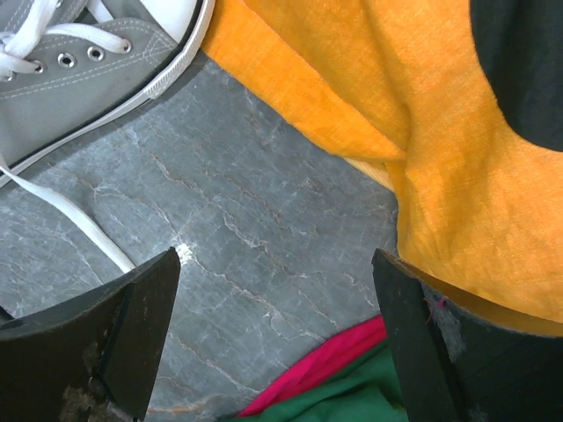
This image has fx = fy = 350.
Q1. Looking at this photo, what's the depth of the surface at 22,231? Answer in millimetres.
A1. About 259 mm.

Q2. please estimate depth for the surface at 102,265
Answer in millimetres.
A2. About 272 mm.

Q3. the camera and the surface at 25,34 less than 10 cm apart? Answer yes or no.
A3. No.

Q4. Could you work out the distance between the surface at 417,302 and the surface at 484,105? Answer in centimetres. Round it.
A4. About 13 cm.

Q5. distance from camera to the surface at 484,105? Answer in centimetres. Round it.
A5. About 17 cm.

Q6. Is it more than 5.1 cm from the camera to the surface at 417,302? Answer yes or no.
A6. Yes.

